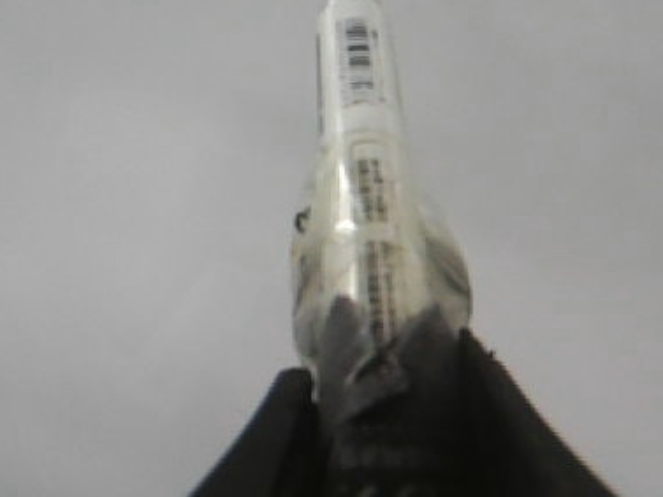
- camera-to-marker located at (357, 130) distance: 12 centimetres
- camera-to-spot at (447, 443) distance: 9 centimetres
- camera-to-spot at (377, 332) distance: 10 centimetres
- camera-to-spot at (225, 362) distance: 35 centimetres
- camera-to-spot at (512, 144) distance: 27 centimetres
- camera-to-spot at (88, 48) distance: 32 centimetres
